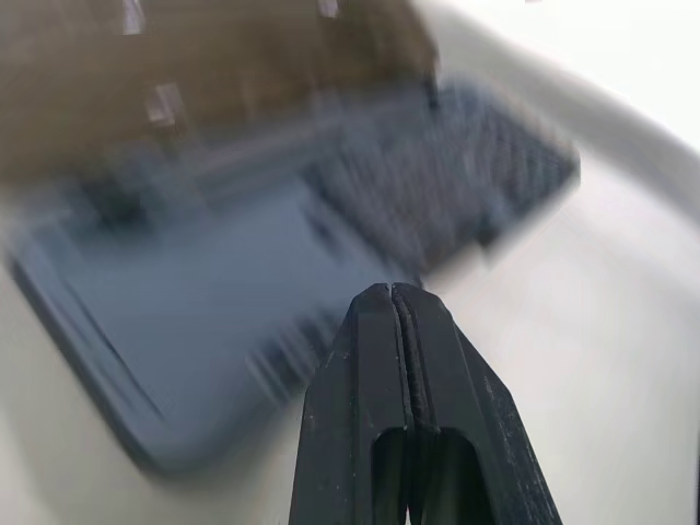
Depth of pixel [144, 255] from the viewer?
Approx. 4.5 inches.
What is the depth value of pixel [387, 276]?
Approx. 5.1 inches.
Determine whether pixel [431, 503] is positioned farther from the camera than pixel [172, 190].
No.
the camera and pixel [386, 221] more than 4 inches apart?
Yes.
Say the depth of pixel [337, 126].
Approx. 6.5 inches.
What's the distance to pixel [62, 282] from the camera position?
Approx. 4.1 inches.
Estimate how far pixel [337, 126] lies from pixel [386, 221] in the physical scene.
Approx. 1.9 inches.
